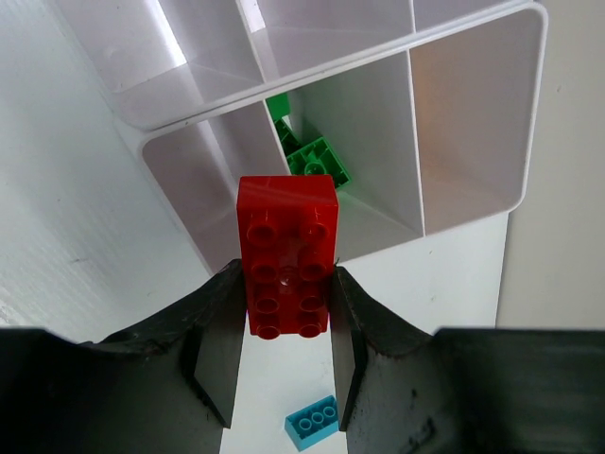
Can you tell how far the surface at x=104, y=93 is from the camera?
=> 7 inches.
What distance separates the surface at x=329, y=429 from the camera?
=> 16 inches.
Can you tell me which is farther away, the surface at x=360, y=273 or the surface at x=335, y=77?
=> The surface at x=360, y=273.
